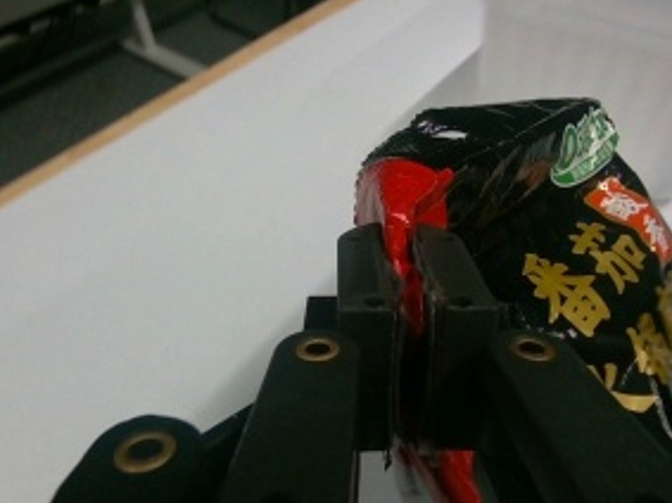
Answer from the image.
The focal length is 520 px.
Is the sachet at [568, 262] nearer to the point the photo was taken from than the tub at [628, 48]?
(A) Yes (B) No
(A)
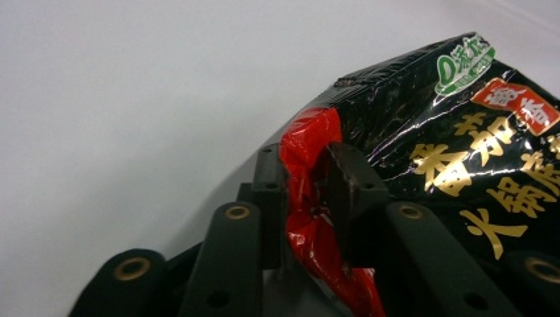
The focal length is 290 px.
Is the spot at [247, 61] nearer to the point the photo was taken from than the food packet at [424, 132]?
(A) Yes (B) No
(B)
